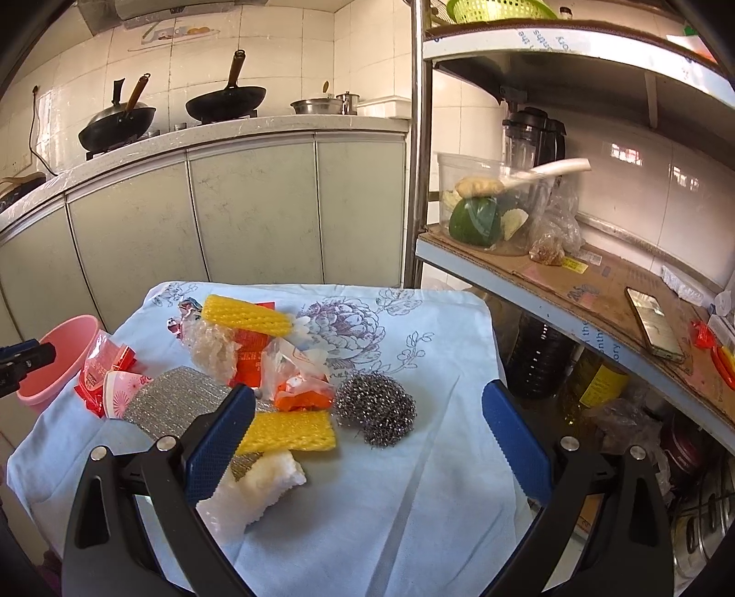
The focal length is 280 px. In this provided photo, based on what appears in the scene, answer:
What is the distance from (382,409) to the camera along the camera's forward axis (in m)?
0.195

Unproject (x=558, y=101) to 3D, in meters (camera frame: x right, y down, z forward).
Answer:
(0.481, -0.512, 0.456)

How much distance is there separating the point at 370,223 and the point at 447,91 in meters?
0.578

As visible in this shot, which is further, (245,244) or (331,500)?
(245,244)

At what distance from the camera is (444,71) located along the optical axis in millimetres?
398

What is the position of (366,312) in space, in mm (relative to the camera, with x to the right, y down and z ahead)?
(-3, 10, 343)

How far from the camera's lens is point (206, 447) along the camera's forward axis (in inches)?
2.63

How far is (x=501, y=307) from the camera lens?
0.632 metres

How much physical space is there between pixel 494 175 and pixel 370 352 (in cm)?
34.8

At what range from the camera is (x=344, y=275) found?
3.531ft

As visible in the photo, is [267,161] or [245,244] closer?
[267,161]

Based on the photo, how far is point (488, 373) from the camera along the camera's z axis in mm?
252

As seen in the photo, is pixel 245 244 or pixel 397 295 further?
pixel 245 244

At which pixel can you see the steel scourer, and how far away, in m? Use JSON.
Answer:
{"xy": [376, 409], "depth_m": 0.195}

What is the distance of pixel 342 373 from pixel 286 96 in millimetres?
1414

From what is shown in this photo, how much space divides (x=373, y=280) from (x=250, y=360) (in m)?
0.951

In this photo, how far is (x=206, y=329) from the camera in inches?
9.25

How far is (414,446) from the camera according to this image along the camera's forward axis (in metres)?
0.201
